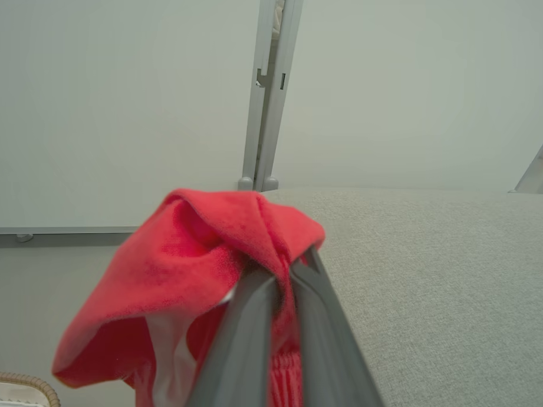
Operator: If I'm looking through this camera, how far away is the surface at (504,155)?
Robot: 37 in
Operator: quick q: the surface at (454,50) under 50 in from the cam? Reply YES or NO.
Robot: YES
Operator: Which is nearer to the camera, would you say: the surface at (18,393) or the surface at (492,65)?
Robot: the surface at (18,393)
